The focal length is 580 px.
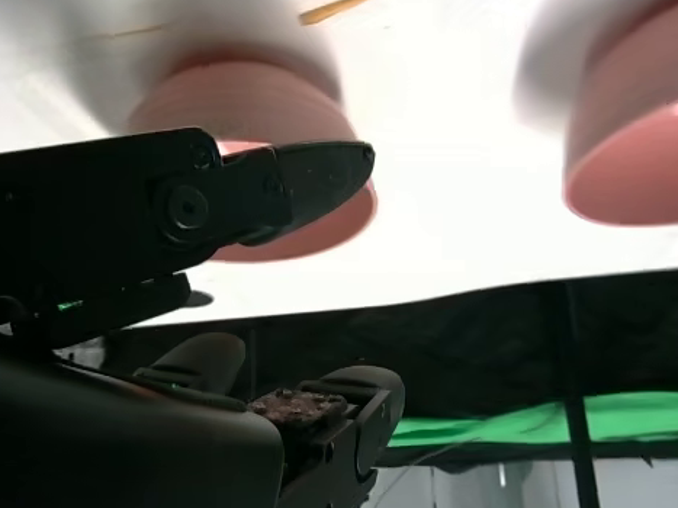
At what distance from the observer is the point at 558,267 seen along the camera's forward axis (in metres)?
0.526

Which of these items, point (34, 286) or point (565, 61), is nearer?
point (34, 286)

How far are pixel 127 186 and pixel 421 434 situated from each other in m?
0.983

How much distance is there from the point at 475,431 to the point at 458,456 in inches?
17.50

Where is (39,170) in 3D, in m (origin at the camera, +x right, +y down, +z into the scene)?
(-0.039, -0.011, 0.073)

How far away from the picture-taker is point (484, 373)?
95.2 centimetres

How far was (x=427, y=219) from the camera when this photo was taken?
0.409m

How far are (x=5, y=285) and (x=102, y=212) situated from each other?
16 millimetres

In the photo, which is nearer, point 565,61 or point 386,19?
point 386,19

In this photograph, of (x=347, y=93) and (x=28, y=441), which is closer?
(x=28, y=441)

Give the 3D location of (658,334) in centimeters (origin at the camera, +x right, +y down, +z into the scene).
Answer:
(42.4, 10.8, 78.2)

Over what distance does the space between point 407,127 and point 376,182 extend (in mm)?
58

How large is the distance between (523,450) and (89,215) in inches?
55.42

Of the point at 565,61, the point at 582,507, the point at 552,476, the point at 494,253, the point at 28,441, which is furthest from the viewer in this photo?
the point at 552,476

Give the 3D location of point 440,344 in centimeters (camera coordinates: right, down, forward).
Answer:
(17.1, 15.4, 97.7)

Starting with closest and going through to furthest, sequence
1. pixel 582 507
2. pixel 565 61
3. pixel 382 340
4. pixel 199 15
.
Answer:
pixel 199 15, pixel 565 61, pixel 582 507, pixel 382 340

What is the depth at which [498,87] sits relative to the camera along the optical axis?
0.275 metres

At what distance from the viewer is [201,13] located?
8.47 inches

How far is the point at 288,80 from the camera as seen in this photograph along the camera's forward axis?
0.232 metres

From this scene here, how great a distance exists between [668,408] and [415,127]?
66.9 centimetres

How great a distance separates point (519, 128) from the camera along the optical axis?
0.309m

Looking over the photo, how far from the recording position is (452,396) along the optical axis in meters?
0.955

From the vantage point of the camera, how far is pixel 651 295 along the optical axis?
0.793 metres
